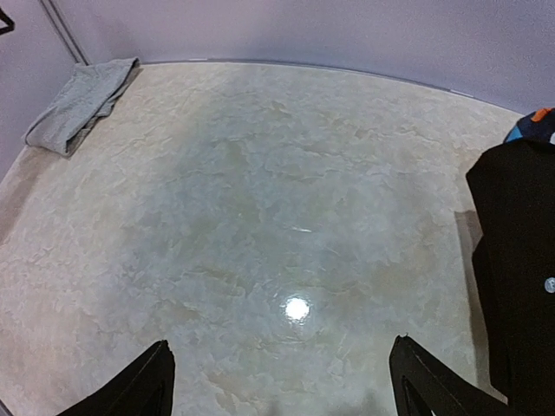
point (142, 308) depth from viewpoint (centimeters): 30.1
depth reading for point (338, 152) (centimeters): 37.4
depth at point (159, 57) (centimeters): 57.6
